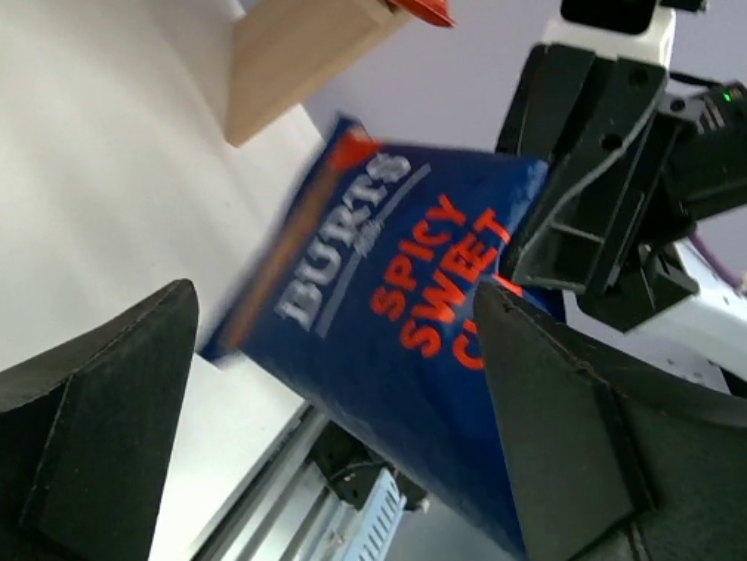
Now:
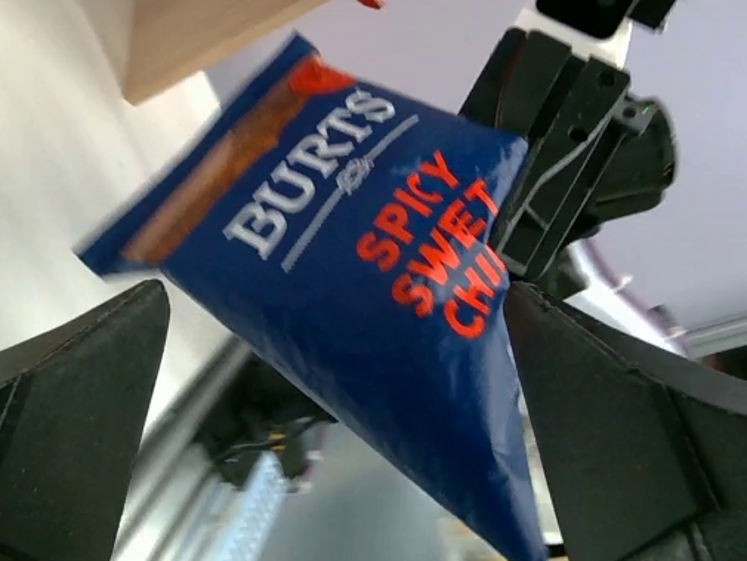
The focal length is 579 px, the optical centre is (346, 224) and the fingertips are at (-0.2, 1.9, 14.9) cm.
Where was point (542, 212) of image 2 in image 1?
[588, 227]
